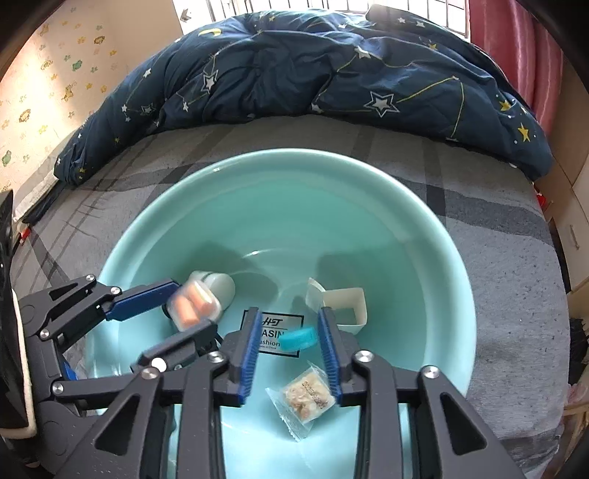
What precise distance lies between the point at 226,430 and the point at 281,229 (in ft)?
0.636

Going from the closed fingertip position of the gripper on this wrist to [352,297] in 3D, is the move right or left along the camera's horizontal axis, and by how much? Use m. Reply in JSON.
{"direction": "right", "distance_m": 0.044}

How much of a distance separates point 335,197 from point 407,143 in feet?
0.823

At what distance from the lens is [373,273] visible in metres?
0.170

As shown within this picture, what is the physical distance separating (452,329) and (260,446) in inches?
6.16

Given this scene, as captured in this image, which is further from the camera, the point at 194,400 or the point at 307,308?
the point at 307,308

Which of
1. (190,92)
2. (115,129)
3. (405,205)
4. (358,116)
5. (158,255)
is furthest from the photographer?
(115,129)

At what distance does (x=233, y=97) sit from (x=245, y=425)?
50.8 cm

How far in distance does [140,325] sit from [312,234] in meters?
0.184

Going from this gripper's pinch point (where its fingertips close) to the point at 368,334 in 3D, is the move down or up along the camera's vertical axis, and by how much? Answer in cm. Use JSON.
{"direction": "down", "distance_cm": 2.9}

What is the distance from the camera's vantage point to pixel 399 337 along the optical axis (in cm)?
13.4

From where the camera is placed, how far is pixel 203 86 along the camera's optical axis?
1.125 ft

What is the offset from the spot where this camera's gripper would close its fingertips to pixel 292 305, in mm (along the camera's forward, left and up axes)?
(76, -1, -9)

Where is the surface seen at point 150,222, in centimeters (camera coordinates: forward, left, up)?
(18.1, 13.1, 3.1)

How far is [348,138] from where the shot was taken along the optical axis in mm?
332

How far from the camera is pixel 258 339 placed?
4.03 inches

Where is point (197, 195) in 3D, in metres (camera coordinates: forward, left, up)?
(0.195, 0.088, 0.057)

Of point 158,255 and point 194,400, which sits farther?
point 158,255

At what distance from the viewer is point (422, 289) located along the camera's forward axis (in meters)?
0.121

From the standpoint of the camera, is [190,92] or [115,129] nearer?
[190,92]

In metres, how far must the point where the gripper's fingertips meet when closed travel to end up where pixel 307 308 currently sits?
0.074

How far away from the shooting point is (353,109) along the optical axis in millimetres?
314

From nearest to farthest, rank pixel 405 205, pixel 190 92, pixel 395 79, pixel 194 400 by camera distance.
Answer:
pixel 194 400 < pixel 405 205 < pixel 395 79 < pixel 190 92

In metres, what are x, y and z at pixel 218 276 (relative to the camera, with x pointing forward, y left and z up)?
(0.199, 0.065, -0.019)

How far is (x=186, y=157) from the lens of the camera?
39.3cm

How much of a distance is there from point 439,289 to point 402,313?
3.8 centimetres

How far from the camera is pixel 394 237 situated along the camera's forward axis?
0.144m
